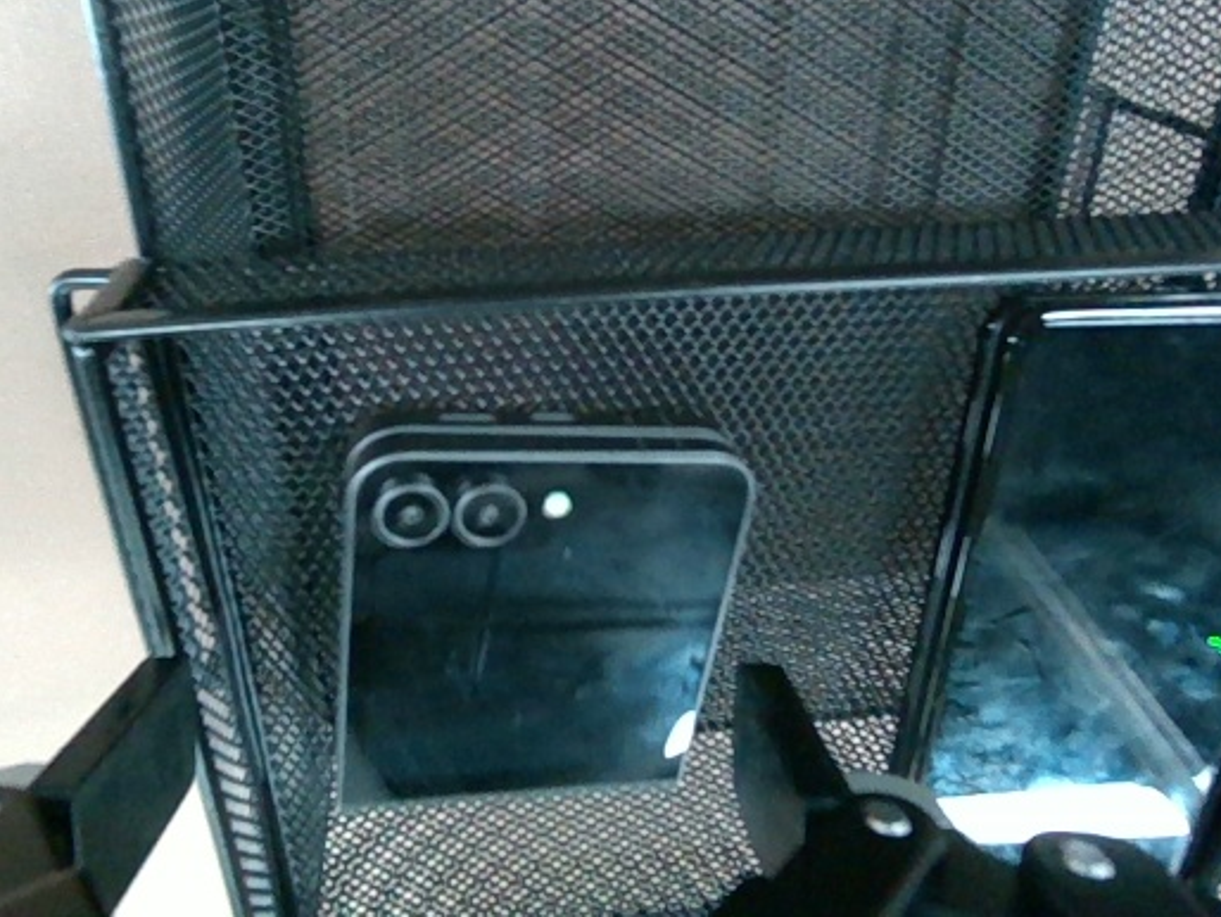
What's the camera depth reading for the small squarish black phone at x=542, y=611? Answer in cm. About 17 cm
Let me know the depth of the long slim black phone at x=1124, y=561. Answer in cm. About 19 cm
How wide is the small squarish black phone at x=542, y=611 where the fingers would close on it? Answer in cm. About 7 cm
